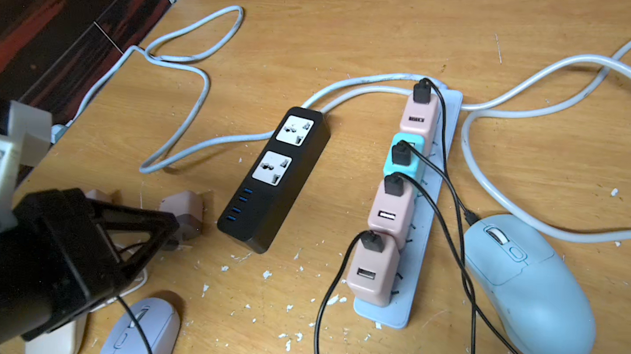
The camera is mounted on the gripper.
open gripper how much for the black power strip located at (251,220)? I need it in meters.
~0.056 metres
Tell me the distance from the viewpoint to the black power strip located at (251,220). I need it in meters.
~0.287 metres
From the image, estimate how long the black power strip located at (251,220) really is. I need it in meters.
~0.156 metres
